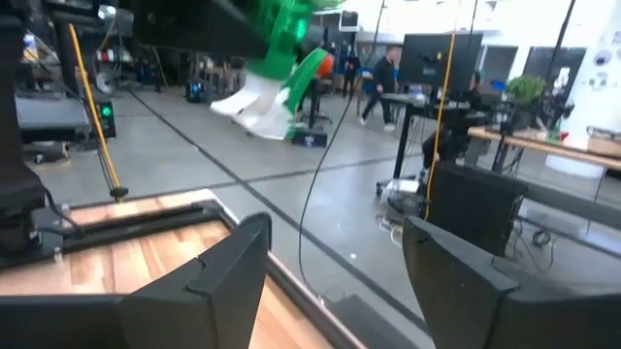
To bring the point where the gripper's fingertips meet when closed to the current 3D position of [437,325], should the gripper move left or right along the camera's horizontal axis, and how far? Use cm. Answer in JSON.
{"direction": "right", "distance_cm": 2.4}

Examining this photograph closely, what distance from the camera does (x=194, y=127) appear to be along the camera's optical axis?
5230 mm

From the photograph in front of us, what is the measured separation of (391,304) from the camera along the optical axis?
1752mm

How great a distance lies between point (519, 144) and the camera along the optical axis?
2131mm

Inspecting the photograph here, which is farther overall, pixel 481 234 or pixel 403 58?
pixel 403 58

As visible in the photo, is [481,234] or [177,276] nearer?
[177,276]

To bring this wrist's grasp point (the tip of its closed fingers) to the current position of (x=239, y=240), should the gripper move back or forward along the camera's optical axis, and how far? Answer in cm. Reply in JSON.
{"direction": "back", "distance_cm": 2.7}

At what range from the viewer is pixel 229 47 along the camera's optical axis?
0.582 feet

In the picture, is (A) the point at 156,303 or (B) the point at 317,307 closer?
(A) the point at 156,303

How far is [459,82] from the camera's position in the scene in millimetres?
2322

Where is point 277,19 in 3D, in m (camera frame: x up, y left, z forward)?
(0.088, 0.017, 0.175)

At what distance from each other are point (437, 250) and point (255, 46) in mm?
143

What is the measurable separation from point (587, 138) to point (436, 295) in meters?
2.812

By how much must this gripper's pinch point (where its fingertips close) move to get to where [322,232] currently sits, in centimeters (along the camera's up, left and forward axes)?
(-41.4, -10.3, 234.0)

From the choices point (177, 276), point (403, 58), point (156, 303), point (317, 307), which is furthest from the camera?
point (403, 58)

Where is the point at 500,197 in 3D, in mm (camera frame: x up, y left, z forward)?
(-135, -1259, 2040)

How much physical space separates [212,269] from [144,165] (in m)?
3.856

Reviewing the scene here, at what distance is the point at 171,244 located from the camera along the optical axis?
25.40 inches

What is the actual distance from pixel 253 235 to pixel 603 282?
2891 millimetres

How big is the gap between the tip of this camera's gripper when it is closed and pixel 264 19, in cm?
13.1

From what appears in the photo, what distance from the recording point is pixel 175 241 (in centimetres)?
65.7

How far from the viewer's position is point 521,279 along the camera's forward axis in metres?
0.064

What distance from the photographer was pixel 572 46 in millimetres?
4408

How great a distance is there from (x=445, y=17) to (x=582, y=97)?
227.7cm

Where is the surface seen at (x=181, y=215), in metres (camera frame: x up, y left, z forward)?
(-0.091, 0.295, 0.732)

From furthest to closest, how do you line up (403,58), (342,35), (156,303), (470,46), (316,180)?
(342,35) → (316,180) → (403,58) → (470,46) → (156,303)

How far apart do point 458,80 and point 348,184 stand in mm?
1513
